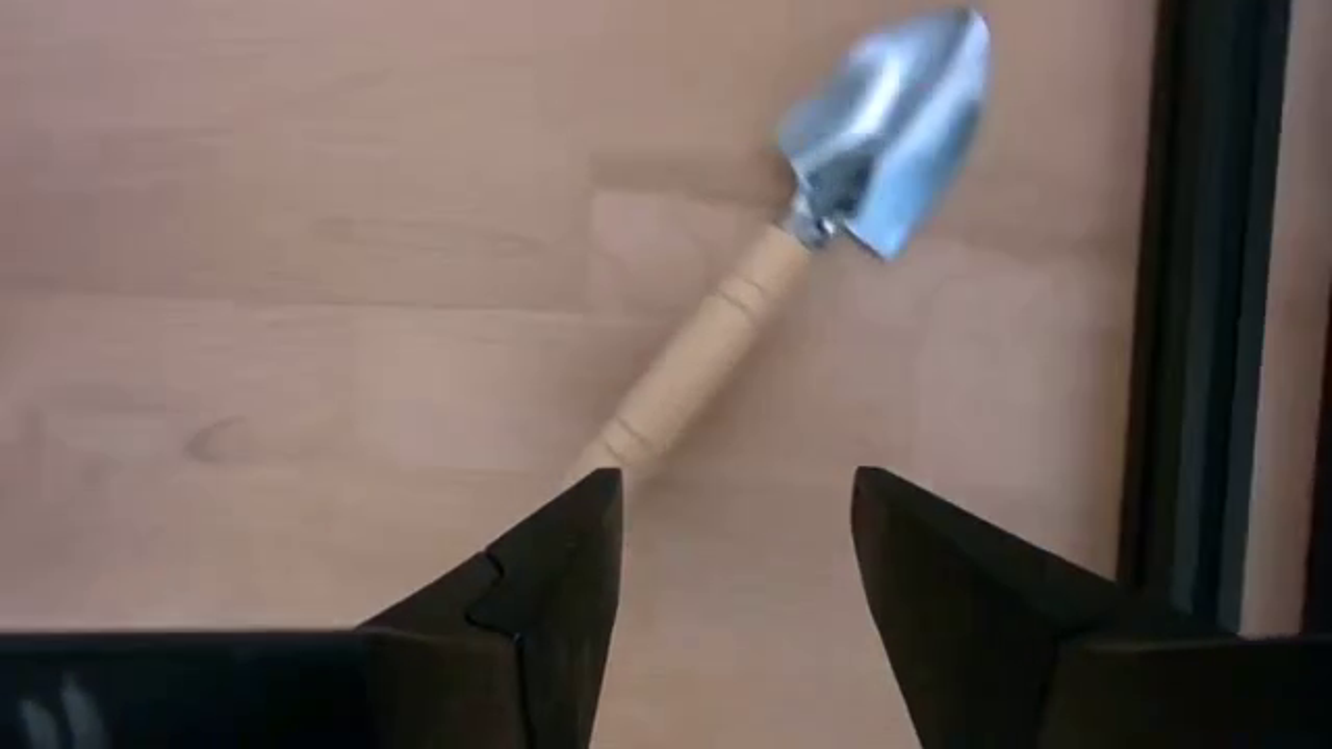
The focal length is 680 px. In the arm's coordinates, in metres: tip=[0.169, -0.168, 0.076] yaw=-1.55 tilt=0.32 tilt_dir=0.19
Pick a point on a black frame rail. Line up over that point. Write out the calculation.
Black frame rail: at (1197, 313)
Going straight down, the gripper lands at: (723, 430)
Error right in the picture ≈ 0.128 m
Error up in the picture ≈ 0.033 m
Picture right, in the arm's axes = (cos(yaw), sin(yaw)) = (cos(-1.55), sin(-1.55)) = (0.021, -1.000)
Picture up, in the arm's axes = (-sin(yaw), cos(yaw)) = (1.000, 0.021)
Move = error right × picture right + error up × picture up = 0.128 × (0.021, -1.000) + 0.033 × (1.000, 0.021) = (0.036, -0.127) m
New position = tip + move = (0.169, -0.168) + (0.036, -0.127) = (0.205, -0.295) m
Length of the move = √(0.036² + (-0.127)²) = 0.132 m
Lined up to begin with (within 0.02 m)? 0.132 ≥ 0.02, so no
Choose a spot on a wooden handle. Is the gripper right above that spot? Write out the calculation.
Wooden handle: at (698, 375)
Going straight down, the gripper lands at: (723, 430)
Error right in the picture ≈ -0.008 m
Error up in the picture ≈ 0.016 m
Picture right, in the arm's axes = (cos(yaw), sin(yaw)) = (cos(-1.55), sin(-1.55)) = (0.021, -1.000)
Picture up, in the arm's axes = (-sin(yaw), cos(yaw)) = (1.000, 0.021)
Move = error right × picture right + error up × picture up = -0.008 × (0.021, -1.000) + 0.016 × (1.000, 0.021) = (0.016, 0.008) m
New position = tip + move = (0.169, -0.168) + (0.016, 0.008) = (0.185, -0.160) m
Length of the move = √(0.016² + 0.008²) = 0.018 m
Lined up (within 0.02 m)? 0.018 < 0.02, so yes
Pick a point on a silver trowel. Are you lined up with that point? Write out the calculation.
Silver trowel: at (885, 127)
Going straight down, the gripper lands at: (723, 430)
Error right in the picture ≈ 0.044 m
Error up in the picture ≈ 0.084 m
Picture right, in the arm's axes = (cos(yaw), sin(yaw)) = (cos(-1.55), sin(-1.55)) = (0.021, -1.000)
Picture up, in the arm's axes = (-sin(yaw), cos(yaw)) = (1.000, 0.021)
Move = error right × picture right + error up × picture up = 0.044 × (0.021, -1.000) + 0.084 × (1.000, 0.021) = (0.085, -0.042) m
New position = tip + move = (0.169, -0.168) + (0.085, -0.042) = (0.254, -0.210) m
Length of the move = √(0.085² + (-0.042)²) = 0.095 m
Lined up (within 0.02 m)? 0.095 ≥ 0.02, so no
